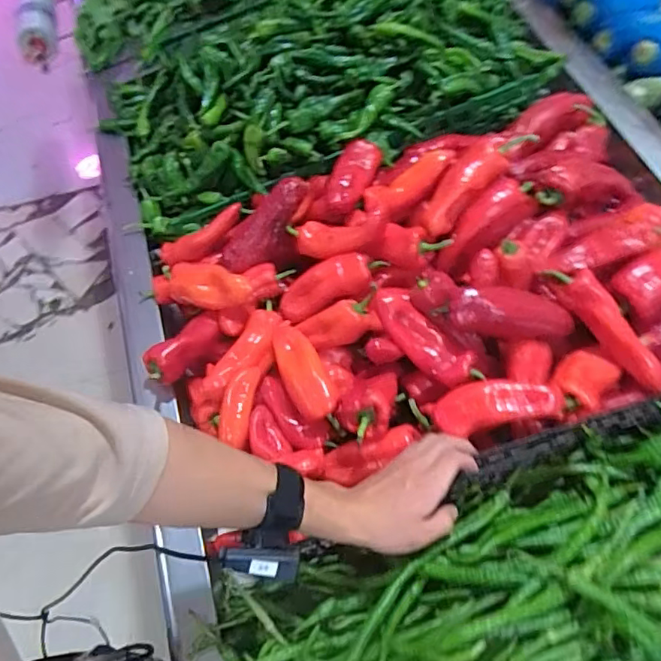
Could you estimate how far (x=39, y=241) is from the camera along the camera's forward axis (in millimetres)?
1835

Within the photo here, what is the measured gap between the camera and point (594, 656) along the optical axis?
1.506ft

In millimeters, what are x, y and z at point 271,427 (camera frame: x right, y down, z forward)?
(-71, 118, 669)

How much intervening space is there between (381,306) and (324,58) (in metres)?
0.403

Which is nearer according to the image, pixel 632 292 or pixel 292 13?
pixel 632 292

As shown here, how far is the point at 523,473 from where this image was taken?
0.625 meters

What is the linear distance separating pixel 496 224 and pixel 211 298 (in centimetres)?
37.8

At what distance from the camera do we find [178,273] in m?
0.762

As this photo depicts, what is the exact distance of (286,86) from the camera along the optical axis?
80.2 cm

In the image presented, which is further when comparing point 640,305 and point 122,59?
point 122,59

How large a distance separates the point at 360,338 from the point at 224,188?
327 millimetres

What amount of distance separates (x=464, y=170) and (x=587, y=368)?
272mm

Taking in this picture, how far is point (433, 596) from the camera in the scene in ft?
1.762

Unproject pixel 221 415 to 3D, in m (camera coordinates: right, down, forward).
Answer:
(-0.136, 0.106, 0.690)

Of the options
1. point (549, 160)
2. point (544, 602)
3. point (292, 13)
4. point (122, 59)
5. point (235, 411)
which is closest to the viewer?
point (544, 602)

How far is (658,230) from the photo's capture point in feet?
2.091

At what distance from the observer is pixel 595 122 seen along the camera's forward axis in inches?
31.07

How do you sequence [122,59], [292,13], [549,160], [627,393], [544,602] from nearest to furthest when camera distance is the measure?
[544,602]
[627,393]
[549,160]
[292,13]
[122,59]

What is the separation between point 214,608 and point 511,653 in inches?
12.61

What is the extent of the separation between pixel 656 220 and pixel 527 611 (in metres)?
0.466

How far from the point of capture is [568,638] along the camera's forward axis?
0.471 m

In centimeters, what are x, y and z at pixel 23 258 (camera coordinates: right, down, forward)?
(-100.5, -23.7, 181.0)

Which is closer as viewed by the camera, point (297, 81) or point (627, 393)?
point (627, 393)
